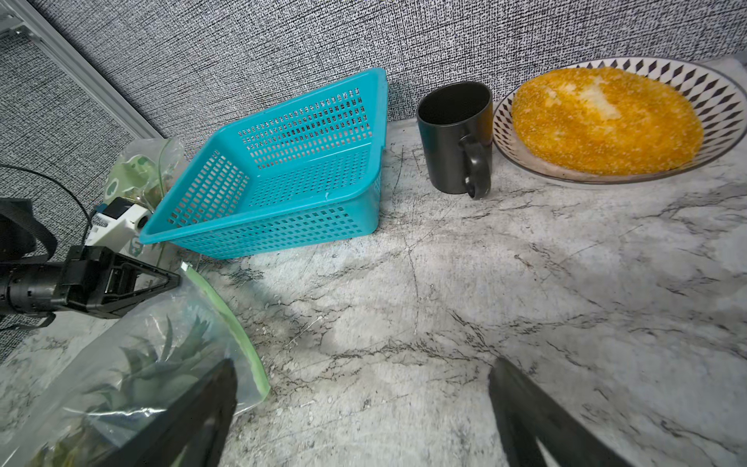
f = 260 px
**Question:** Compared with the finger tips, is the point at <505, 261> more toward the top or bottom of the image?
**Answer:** The point at <505, 261> is closer to the top edge than the finger tips.

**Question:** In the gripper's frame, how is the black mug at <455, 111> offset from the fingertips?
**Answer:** Using the gripper's own axes, the move from the fingertips to the black mug at <455, 111> is 11.2 centimetres to the right, 6.3 centimetres up and 29.3 centimetres forward.

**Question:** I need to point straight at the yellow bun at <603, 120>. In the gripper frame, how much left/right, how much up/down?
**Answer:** In the gripper frame, pointing the fingers straight at the yellow bun at <603, 120> calls for a shift of 22.5 centimetres to the right and 6.1 centimetres up.

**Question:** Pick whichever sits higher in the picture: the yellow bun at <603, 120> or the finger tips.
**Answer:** The yellow bun at <603, 120> is higher in the picture.

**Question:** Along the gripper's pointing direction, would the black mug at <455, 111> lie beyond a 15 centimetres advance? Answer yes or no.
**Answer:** yes

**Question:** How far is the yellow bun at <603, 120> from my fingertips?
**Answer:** The Euclidean distance from the gripper fingertips to the yellow bun at <603, 120> is 30.8 centimetres.

